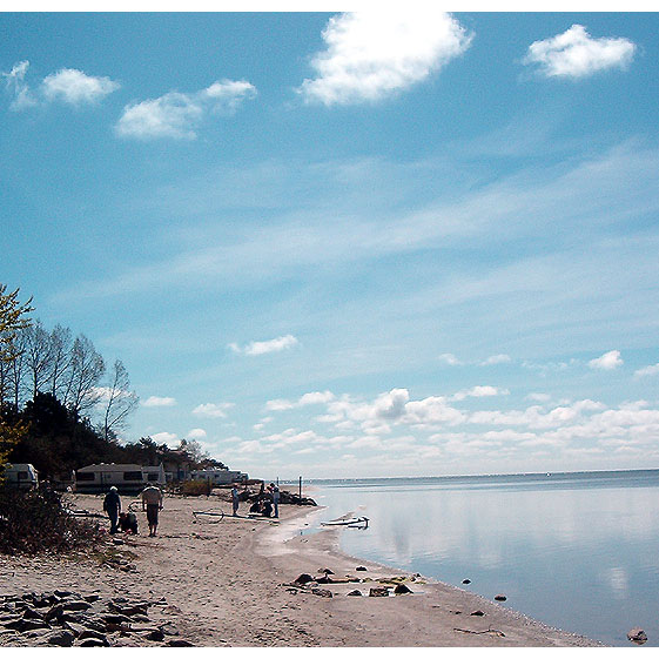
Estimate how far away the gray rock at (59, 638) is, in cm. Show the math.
Endpoints: (46, 637), (76, 637)
Actual size ≈ 34.7 cm
Size in pixels = 76 - 46 = 30 px
Focal length ≈ 790 px
Distance = focal length * actual size / size in pixels = 790 * 34.7 / 30 = 913.8 cm
